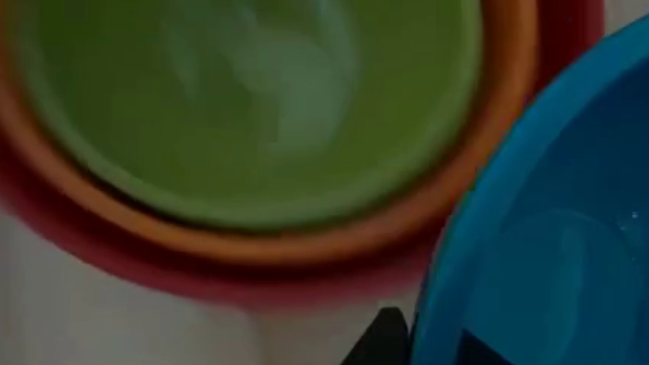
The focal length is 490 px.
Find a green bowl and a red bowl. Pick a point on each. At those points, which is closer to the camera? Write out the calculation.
Green bowl: pixel (254, 94), depth ≈ 22.6 cm
Red bowl: pixel (182, 274), depth ≈ 15.4 cm
Comparison: 15.4 < 22.6
Answer: red bowl
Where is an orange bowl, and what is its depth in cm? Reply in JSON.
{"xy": [336, 244], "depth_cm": 16.9}
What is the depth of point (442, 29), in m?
0.210
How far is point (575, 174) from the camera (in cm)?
12.6
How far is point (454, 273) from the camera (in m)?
0.085
